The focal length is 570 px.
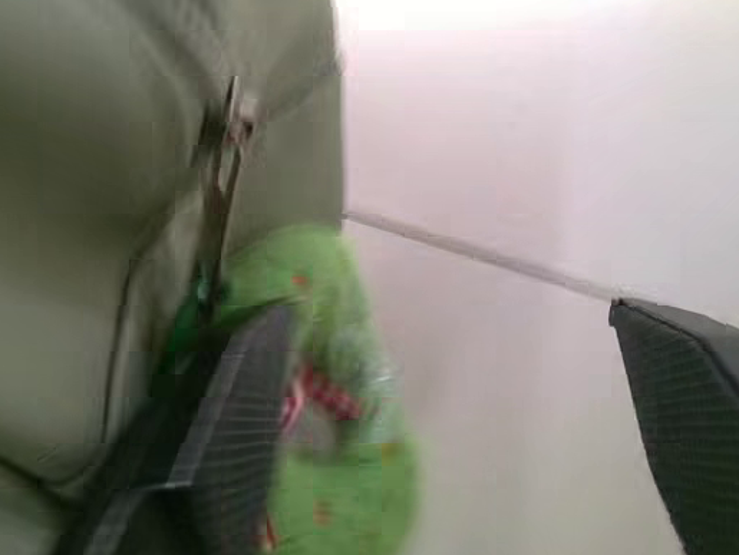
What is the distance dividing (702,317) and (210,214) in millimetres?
79

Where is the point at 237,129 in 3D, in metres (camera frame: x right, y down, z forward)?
(-0.023, -0.026, 0.100)

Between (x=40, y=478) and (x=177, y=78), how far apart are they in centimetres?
5.9

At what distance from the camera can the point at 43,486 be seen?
80 mm

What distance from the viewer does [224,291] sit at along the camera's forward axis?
0.342 feet

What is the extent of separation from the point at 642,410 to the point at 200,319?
0.07 meters

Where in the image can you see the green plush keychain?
(339, 468)

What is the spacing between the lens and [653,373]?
0.08m

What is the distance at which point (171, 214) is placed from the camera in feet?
0.30

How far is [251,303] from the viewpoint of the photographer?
110 mm

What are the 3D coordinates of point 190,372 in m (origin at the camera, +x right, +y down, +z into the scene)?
(-0.022, 0.012, 0.071)

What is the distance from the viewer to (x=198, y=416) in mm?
65

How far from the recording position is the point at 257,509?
0.07 metres

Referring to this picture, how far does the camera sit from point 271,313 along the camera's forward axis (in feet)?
0.28
